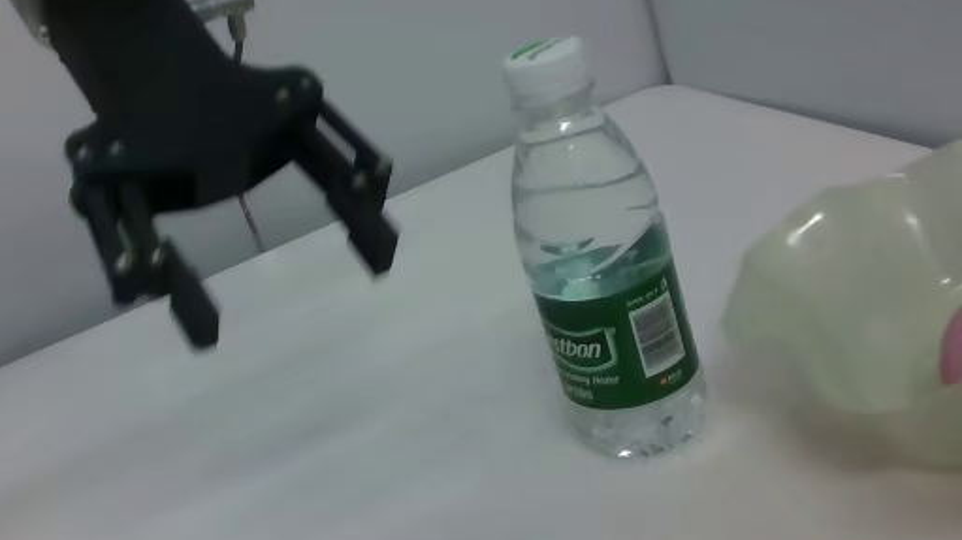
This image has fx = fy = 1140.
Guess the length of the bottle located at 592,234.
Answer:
182 millimetres
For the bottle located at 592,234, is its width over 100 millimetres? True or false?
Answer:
false
